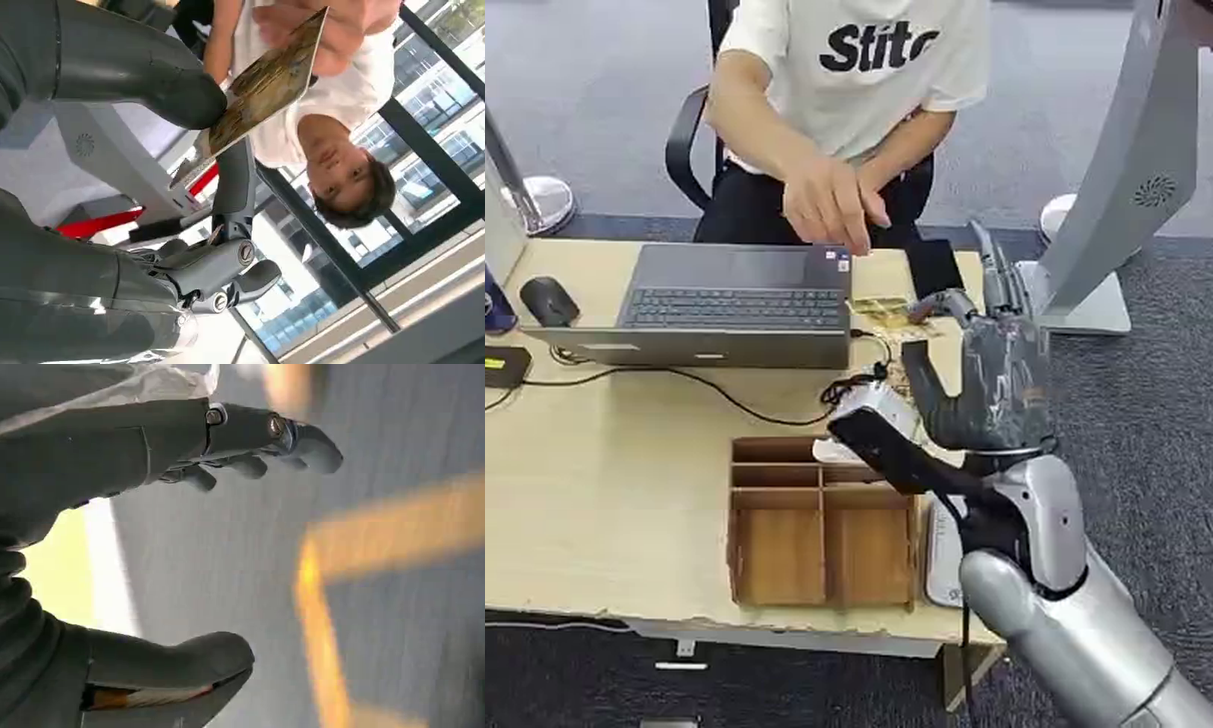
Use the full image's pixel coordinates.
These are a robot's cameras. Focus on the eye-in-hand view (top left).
Identify the one closer to the camera: pixel (385, 228) or pixel (80, 186).
pixel (80, 186)
Report the depth value at pixel (412, 56).
9.8 ft
Estimate how far from the lens pixel (469, 80) is.
9.4 ft
Is the distance from the camera to pixel (332, 246) smaller than the distance from the camera to pixel (474, 136)?
nope
In this picture, how far from the camera is pixel (465, 260)?
10.3 ft
Please compute the straight-line distance between pixel (332, 246) and pixel (385, 228).
1.7 ft
